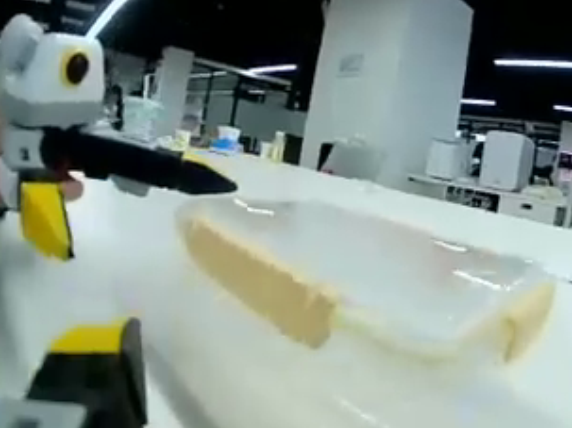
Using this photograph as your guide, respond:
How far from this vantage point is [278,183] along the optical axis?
1.039 m

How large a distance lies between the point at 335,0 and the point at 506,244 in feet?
11.483

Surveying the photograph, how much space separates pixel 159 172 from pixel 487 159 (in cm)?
262.7

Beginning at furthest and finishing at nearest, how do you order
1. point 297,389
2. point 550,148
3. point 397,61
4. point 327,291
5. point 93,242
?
1. point 550,148
2. point 397,61
3. point 93,242
4. point 297,389
5. point 327,291

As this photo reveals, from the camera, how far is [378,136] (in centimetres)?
299.5

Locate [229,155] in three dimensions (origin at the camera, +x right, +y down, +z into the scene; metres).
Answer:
(-0.246, -0.243, 1.682)

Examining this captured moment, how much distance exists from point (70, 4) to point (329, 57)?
4.587 m

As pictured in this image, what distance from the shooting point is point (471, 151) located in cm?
275.8

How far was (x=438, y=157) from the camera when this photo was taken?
2.740m

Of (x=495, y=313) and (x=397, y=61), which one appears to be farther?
(x=397, y=61)

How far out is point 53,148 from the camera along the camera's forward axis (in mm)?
243

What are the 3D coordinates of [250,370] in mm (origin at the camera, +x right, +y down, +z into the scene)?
(-23, 86, 208)

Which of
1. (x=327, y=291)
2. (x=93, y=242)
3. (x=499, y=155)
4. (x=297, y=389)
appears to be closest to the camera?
(x=327, y=291)

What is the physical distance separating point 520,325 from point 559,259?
544 millimetres

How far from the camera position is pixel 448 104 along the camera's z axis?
329.7 centimetres

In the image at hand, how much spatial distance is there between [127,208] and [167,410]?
38.5 centimetres

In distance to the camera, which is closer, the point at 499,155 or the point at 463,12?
the point at 499,155

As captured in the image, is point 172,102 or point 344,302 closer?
point 344,302

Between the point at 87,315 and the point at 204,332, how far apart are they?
3.02 inches

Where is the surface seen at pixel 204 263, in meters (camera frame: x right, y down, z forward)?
(-0.041, 0.025, 0.196)

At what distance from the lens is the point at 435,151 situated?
2.763 m

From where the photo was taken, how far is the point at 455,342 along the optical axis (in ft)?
0.358

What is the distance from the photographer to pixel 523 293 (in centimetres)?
14.2
